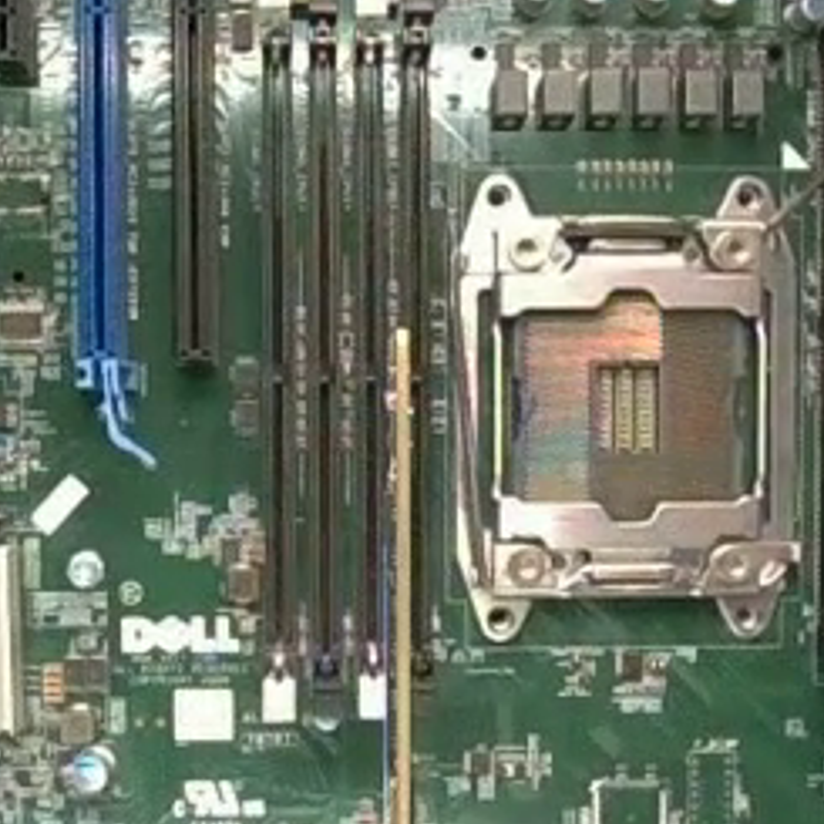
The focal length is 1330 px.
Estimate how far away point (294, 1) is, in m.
0.291
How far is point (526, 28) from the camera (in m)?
0.296
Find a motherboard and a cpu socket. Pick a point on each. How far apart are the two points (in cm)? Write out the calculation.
Motherboard: pixel (445, 25), depth ≈ 29.6 cm
Cpu socket: pixel (623, 378), depth ≈ 29.6 cm
Difference across the image ≈ 8.8 cm
Depth difference = 29.6 - 29.6 = 0.0 cm
Distance = sqrt(difference across the image^2 + depth difference^2) = sqrt(8.8^2 + 0.0^2) = 8.8 cm
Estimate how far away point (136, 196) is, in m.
0.296
